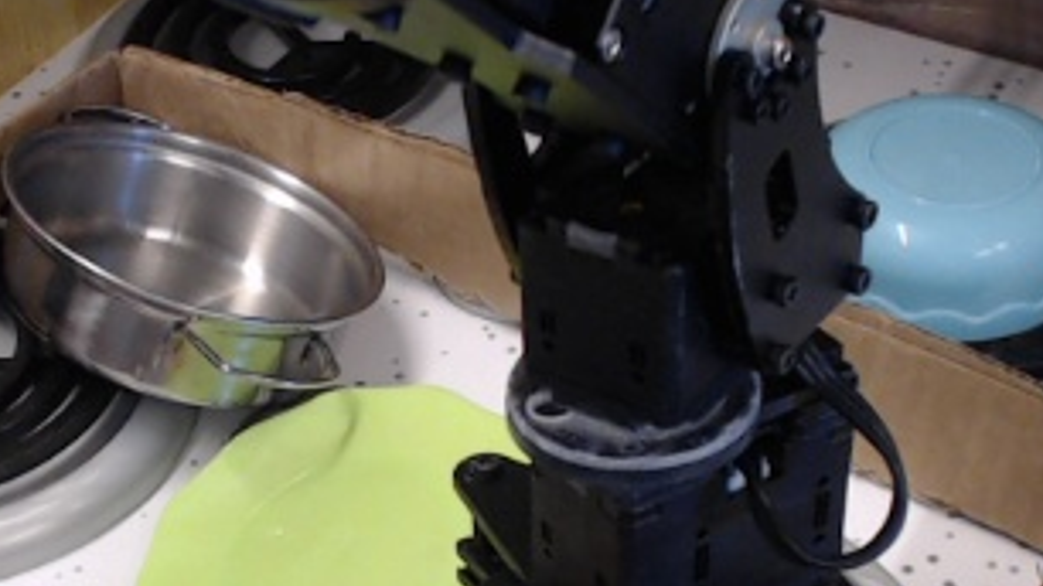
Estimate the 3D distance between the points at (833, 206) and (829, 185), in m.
0.005
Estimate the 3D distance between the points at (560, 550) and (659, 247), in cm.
6.7
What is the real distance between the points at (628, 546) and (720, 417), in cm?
2.5
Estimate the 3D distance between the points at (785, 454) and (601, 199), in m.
0.056
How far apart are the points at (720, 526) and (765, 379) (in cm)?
2.5
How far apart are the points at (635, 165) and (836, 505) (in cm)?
7.2
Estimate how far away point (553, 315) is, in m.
0.313
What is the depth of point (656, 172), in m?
0.310
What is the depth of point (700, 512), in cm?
32.9
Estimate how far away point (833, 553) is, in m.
0.352
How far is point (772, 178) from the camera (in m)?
0.307
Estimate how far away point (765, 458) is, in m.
0.329
